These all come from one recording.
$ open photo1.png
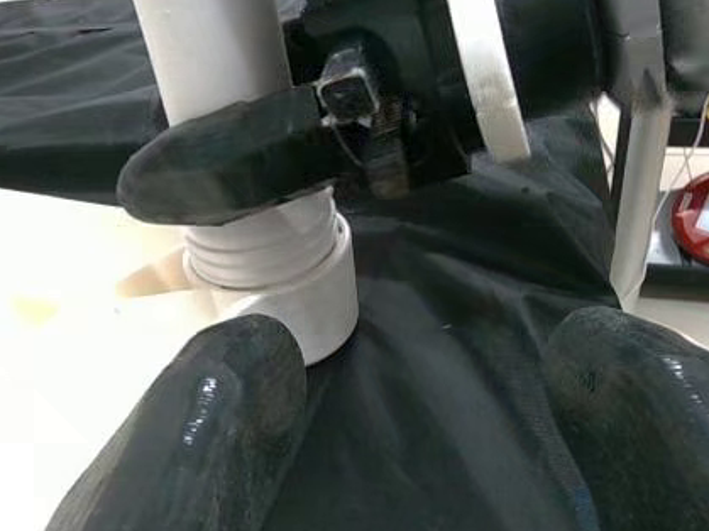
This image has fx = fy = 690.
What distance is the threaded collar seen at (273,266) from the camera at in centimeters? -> 19.7
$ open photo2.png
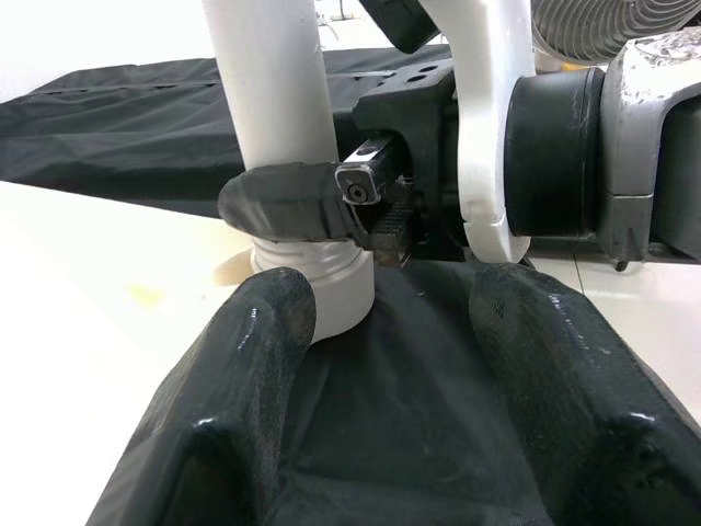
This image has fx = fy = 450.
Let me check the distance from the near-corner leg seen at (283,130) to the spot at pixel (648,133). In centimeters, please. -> 12.2
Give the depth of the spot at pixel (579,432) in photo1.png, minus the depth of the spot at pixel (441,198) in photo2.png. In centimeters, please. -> -2.8
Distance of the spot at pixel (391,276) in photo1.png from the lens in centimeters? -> 25.5
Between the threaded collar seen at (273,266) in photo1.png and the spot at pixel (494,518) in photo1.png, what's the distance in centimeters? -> 9.1
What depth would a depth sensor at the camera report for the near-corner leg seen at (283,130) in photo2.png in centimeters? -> 17.1
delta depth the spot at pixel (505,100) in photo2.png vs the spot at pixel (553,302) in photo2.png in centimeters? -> 3.1
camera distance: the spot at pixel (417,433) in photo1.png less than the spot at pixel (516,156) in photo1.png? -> No.
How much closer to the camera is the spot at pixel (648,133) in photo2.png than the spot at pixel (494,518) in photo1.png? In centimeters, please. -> 7.7
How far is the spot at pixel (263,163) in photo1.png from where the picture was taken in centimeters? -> 16.5
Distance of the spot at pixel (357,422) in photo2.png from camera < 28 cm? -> Yes.
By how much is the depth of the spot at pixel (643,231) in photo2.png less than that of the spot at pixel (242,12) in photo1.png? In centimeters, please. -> 7.7
